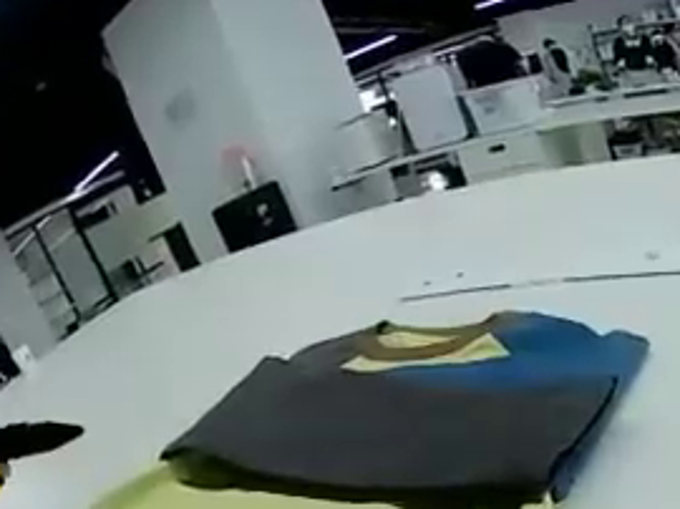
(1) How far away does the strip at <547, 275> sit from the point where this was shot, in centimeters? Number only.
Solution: 45.7
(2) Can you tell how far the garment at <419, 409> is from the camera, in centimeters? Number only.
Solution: 29.9
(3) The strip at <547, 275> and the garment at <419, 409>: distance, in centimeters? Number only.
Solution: 22.4
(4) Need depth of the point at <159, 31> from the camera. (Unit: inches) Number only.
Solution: 119.6
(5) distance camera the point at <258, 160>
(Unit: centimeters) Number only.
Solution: 296.4
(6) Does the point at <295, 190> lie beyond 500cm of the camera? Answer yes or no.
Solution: No.
